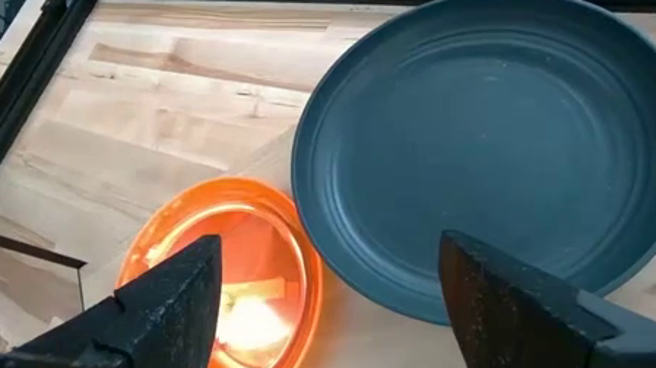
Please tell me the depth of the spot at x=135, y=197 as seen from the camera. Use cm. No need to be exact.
That's 45 cm.
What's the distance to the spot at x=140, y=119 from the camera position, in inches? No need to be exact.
Roughly 19 in from the viewpoint.
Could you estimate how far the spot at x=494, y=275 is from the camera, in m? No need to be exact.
The spot at x=494, y=275 sits about 0.08 m away.
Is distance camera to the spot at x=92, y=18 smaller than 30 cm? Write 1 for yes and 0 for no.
0
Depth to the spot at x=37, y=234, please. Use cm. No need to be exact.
Looks like 49 cm.
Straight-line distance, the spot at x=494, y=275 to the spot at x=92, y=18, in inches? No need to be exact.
Roughly 27 in.
